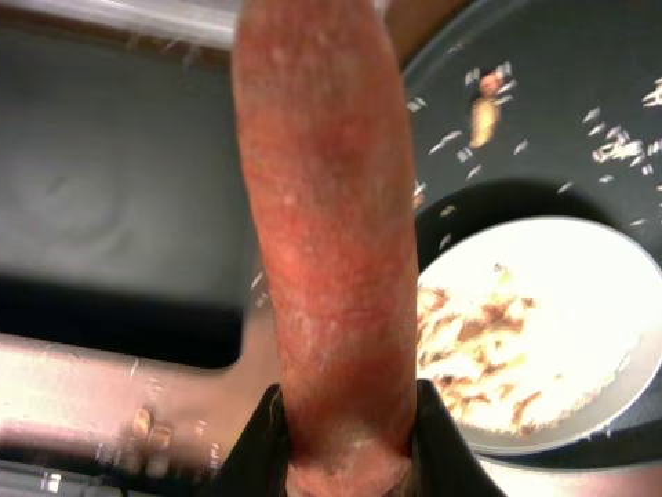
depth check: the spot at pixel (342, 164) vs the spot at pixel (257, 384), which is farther The spot at pixel (257, 384).
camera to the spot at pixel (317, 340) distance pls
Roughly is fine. 7 cm.
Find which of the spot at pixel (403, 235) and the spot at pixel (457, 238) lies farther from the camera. The spot at pixel (457, 238).
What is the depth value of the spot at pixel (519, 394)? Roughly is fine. 32 cm.
